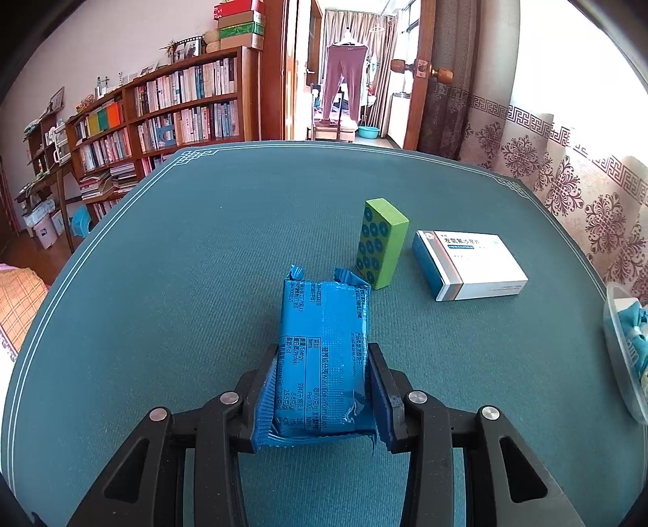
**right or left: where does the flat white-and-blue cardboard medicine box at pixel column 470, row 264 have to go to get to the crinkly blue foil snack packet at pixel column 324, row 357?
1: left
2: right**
1

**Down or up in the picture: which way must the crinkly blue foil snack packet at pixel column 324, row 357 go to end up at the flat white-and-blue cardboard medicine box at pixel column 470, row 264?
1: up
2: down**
1

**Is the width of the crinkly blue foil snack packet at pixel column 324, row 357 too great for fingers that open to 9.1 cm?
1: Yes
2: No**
2

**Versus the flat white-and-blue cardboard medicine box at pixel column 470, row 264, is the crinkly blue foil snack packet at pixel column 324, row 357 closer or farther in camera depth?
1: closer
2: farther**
1

